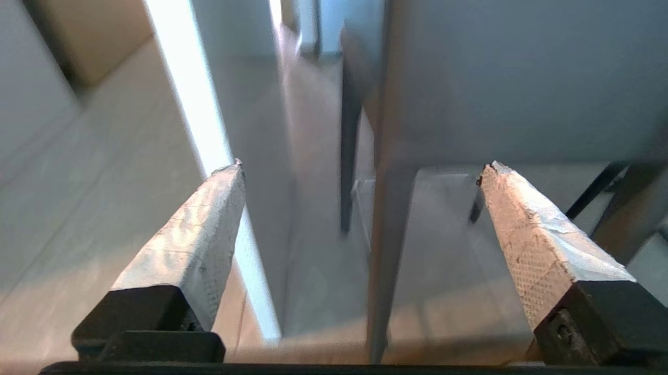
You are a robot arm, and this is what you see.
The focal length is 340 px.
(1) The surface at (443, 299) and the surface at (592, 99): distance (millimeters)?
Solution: It comes to 610 millimeters.
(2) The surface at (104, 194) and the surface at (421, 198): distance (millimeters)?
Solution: It comes to 1043 millimeters.
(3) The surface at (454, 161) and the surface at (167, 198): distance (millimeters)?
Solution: It comes to 997 millimeters.
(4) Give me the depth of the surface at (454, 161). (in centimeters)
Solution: Somewhere near 34.4 centimeters.
